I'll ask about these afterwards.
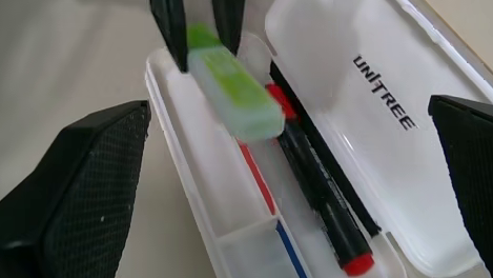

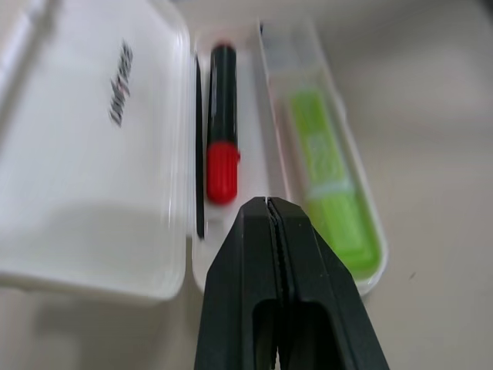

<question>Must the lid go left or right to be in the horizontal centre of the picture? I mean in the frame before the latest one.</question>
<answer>Left.</answer>
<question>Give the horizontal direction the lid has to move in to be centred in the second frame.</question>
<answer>Right.</answer>
